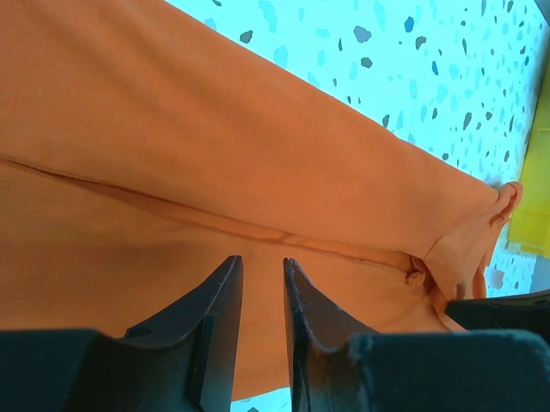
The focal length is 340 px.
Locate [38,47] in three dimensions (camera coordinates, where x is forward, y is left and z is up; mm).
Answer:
(132, 97, 64)

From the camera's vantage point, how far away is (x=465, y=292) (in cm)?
33.1

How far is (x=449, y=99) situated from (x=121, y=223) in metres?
0.339

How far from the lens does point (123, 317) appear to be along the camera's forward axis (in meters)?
0.163

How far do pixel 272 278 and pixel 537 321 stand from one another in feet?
0.703

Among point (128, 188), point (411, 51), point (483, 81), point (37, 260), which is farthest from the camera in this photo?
point (483, 81)

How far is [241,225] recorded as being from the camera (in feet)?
0.654

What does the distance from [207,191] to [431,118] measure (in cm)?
25.5

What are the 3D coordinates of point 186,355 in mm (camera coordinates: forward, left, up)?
(63, 18, -28)

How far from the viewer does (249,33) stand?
19.6 cm

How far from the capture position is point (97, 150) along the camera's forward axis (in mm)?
149

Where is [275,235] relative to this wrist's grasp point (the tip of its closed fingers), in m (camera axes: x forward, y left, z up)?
(0.068, -0.005, 0.007)

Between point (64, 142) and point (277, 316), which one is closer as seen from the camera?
point (64, 142)

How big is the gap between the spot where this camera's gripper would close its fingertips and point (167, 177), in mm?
66

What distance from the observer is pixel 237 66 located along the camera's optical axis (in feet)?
0.609

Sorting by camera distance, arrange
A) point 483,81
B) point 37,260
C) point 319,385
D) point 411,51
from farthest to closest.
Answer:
point 483,81 → point 411,51 → point 37,260 → point 319,385

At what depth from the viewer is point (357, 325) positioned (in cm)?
7.8

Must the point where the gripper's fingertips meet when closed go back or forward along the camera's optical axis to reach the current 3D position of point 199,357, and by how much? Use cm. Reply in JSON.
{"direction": "back", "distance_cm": 7.5}

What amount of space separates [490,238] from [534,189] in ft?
0.451

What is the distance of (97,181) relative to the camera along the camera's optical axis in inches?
5.91

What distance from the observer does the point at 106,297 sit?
15.8cm

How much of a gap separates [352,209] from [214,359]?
0.191m

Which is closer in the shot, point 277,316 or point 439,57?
point 277,316

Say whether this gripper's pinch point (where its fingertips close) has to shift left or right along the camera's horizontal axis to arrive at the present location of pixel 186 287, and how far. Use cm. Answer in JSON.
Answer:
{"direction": "left", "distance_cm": 4.3}

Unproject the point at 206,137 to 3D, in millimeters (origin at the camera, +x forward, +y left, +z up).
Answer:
(181, 40, 38)

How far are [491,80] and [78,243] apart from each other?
465 mm

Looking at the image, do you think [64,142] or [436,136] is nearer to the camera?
[64,142]
